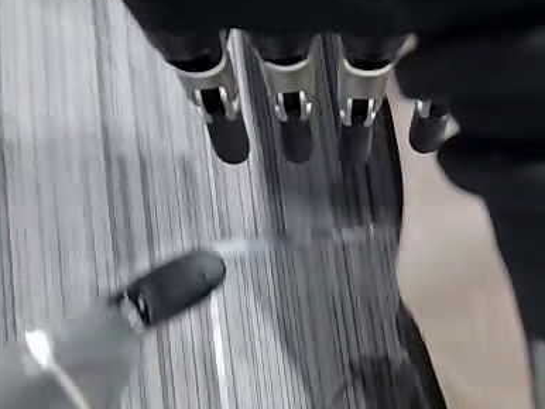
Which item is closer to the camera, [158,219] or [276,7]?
[276,7]

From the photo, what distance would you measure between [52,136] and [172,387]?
391 mm

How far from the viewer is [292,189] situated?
0.696 metres

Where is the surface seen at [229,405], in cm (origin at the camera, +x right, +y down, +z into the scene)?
(-5.8, 28.4, 62.2)

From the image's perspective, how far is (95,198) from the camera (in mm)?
644

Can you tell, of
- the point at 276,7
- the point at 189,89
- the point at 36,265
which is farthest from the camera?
the point at 36,265

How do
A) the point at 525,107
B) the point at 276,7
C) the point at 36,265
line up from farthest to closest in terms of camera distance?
the point at 36,265 > the point at 276,7 > the point at 525,107

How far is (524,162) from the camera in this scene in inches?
2.22

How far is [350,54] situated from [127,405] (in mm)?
605

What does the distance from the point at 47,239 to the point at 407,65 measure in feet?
2.138

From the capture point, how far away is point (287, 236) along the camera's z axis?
2.229 feet

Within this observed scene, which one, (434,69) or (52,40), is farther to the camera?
(52,40)

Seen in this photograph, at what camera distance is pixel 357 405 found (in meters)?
0.662

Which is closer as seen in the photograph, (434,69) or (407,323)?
(434,69)

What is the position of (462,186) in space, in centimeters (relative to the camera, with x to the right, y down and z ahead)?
(3.2, -0.3, 6.8)

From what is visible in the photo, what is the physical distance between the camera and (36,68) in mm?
650

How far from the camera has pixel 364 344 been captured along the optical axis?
0.678m

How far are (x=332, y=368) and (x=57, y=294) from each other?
1.330 ft

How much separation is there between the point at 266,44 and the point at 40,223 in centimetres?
59.0

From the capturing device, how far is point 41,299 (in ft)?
2.012

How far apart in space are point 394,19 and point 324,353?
645mm

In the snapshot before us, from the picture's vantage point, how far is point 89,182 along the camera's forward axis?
2.120 ft

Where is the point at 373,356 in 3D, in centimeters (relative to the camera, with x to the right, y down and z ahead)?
(16.4, 24.4, 67.9)
